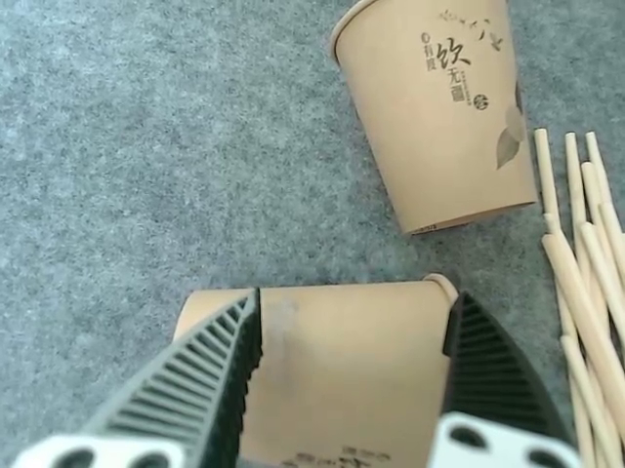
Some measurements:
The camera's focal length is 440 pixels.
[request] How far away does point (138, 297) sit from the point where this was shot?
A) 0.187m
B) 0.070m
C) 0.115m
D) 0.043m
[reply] A)
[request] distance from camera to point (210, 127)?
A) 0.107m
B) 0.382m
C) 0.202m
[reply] C)
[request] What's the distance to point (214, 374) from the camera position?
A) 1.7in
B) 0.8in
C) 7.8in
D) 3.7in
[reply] D)
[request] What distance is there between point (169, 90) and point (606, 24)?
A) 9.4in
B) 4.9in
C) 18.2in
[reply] A)
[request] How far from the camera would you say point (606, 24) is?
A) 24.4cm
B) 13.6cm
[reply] A)
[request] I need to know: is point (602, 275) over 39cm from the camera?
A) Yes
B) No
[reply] B)
